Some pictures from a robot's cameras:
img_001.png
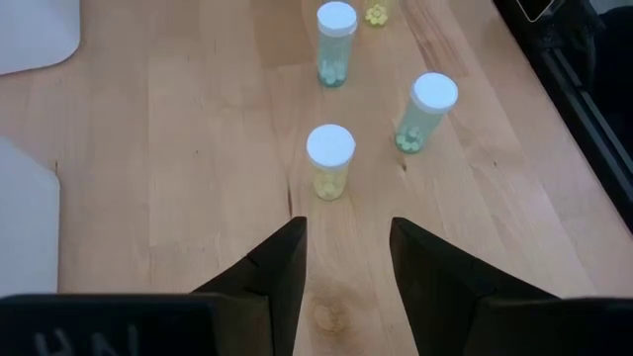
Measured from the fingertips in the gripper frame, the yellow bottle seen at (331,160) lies 3 millimetres left, 5 millimetres up and 75 millimetres forward.
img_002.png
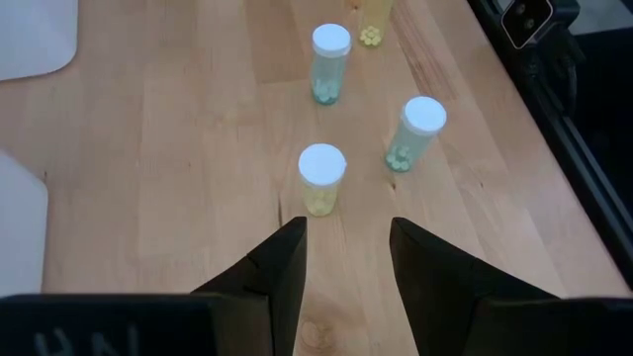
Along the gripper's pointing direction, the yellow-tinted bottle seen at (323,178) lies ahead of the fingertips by 75 millimetres.
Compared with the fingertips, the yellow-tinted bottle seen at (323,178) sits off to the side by 8 millimetres left.
